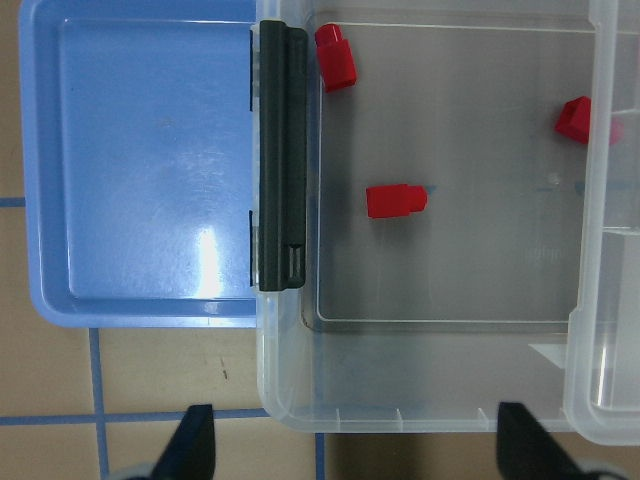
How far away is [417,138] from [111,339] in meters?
0.39

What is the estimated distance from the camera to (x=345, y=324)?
1.635 ft

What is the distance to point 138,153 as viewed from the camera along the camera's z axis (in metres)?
0.47

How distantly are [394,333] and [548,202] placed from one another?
0.21 m

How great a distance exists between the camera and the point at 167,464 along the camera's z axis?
110 mm

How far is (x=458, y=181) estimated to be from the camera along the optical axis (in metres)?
0.49

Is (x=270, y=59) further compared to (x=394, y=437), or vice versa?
(x=394, y=437)

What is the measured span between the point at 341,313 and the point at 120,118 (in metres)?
0.30

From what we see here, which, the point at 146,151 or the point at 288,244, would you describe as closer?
the point at 288,244

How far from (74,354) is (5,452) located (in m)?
0.14

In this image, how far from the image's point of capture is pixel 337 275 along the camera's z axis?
492mm

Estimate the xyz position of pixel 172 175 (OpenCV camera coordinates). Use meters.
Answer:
(-0.157, -0.066, 0.479)

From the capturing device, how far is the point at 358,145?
1.574ft

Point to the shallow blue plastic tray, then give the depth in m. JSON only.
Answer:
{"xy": [151, 169], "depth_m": 0.477}

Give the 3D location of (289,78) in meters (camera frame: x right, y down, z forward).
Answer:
(-0.023, -0.108, 0.311)

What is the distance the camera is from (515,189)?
48.9 centimetres

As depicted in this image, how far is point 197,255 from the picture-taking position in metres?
0.49
